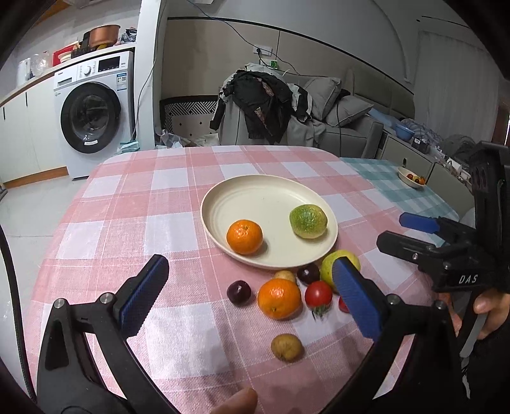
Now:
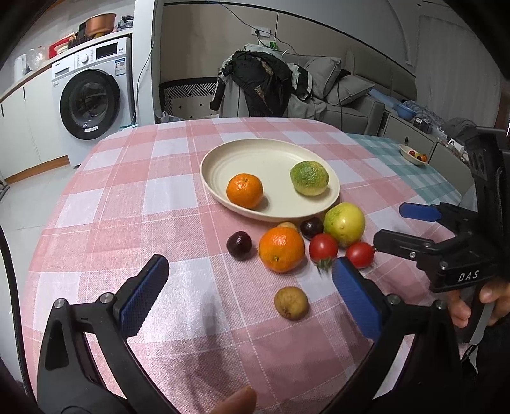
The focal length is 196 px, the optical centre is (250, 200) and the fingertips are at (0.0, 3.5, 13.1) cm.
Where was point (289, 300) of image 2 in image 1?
[285, 347]
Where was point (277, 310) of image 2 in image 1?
[273, 353]
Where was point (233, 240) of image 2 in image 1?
[233, 289]
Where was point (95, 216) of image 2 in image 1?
[96, 251]
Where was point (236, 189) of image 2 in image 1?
[236, 237]
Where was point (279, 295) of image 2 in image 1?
[275, 341]
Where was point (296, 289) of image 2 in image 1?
[291, 336]
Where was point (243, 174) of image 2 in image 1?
[244, 221]
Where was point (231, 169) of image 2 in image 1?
[231, 208]
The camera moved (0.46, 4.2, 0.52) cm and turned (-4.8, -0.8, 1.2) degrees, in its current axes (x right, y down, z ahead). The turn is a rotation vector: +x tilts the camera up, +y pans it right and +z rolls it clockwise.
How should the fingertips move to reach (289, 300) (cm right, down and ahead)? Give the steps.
In image 1: (285, 347)
Lens distortion: too large to triangulate
Estimated depth ~ 15.8 cm
Right of the camera ~ 3.6 cm
Down from the camera ~ 9.0 cm
Offset = (right, down, depth) - fingertips = (3.6, 9.0, 15.8) - (0.0, 3.5, 13.1) = (3.6, 5.5, 2.7) cm
Between the fingers? no
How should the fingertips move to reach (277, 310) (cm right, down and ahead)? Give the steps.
In image 1: (273, 353)
Lens distortion: too large to triangulate
Estimated depth ~ 16.6 cm
Right of the camera ~ 2.6 cm
Down from the camera ~ 10.6 cm
Offset = (right, down, depth) - fingertips = (2.6, 10.6, 16.6) - (0.0, 3.5, 13.1) = (2.6, 7.1, 3.5) cm
Between the fingers? no
